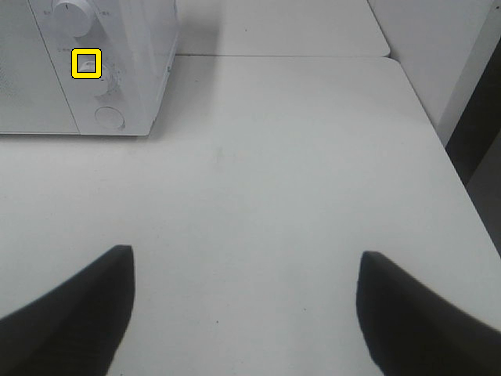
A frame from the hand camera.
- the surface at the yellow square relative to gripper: 0.176 m left, 0.030 m up and 0.360 m forward
